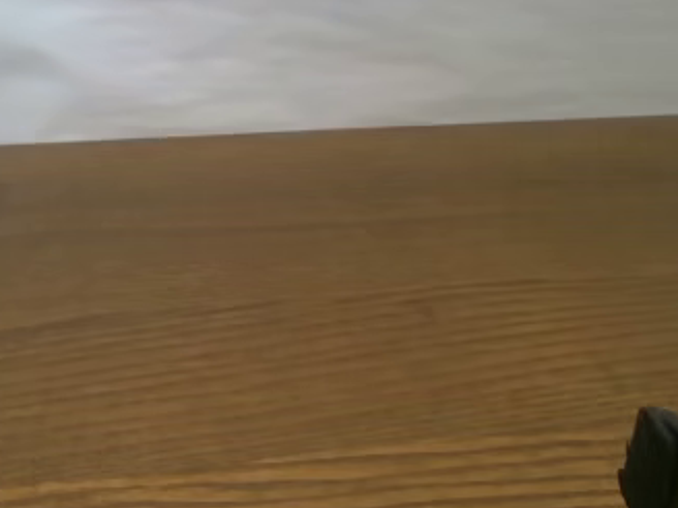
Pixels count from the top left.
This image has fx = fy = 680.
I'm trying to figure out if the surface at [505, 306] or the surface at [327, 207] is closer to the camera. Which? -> The surface at [505, 306]
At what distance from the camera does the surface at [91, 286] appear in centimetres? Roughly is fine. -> 42 centimeters
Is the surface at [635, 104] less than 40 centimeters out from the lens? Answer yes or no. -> No
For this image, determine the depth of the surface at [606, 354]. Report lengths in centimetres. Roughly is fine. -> 39 centimeters
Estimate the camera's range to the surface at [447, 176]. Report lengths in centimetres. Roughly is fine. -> 58 centimeters
